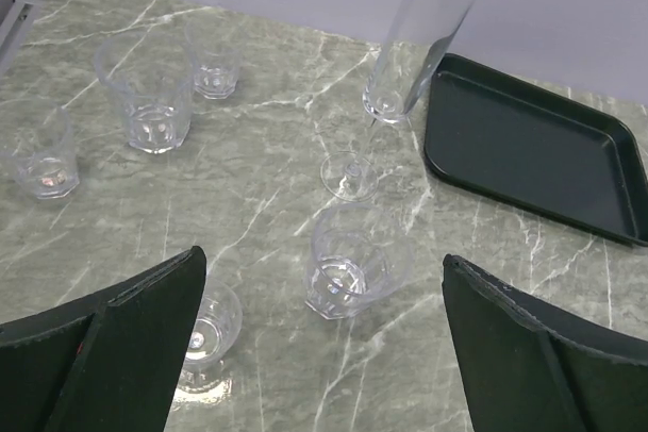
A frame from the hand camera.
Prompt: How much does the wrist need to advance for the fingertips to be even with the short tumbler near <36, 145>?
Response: ~21.1 cm

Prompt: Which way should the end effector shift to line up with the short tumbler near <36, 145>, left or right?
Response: left

